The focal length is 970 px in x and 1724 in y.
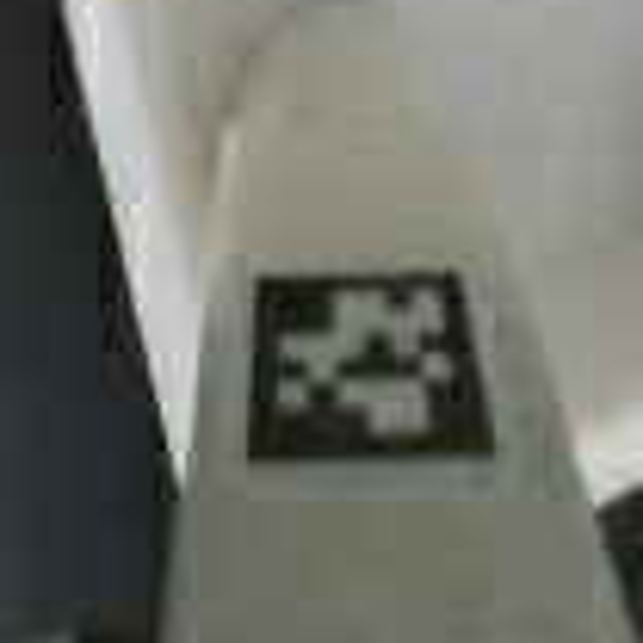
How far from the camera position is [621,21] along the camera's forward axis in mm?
143

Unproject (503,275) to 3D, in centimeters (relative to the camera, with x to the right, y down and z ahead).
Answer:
(1.6, -0.2, 8.9)

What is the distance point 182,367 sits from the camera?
0.410ft

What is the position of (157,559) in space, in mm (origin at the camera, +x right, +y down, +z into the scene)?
(-27, 22, 162)

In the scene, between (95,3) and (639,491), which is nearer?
(95,3)

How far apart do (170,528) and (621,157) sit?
78 mm

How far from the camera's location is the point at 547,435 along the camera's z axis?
0.08m

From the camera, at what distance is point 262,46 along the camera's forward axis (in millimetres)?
140

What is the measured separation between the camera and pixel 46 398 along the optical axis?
153mm

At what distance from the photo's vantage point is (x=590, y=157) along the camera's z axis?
0.485 feet

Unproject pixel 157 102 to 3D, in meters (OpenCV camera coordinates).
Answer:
(-0.021, -0.016, 0.125)

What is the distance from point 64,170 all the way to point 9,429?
0.088ft

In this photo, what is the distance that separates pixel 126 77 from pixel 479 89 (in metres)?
0.06

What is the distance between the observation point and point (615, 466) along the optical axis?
0.429 feet

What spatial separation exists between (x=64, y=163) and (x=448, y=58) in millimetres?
57

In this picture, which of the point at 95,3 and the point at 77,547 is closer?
the point at 95,3

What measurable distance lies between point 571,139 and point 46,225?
0.08 meters

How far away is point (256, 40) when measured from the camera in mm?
140

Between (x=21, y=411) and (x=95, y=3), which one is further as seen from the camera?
(x=21, y=411)

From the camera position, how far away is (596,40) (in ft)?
0.47
